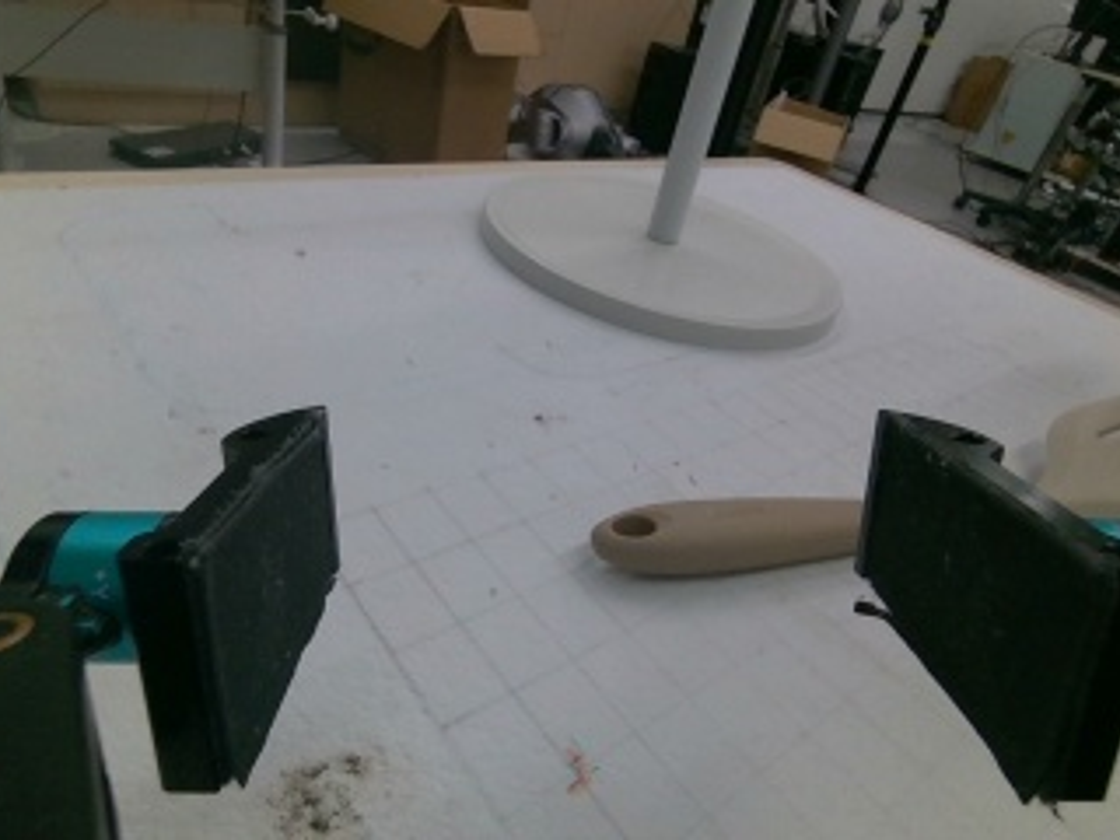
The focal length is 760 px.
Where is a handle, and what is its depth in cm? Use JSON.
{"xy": [729, 533], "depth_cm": 22.6}
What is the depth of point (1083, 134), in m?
3.356
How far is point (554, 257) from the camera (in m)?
0.385
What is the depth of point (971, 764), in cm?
19.3
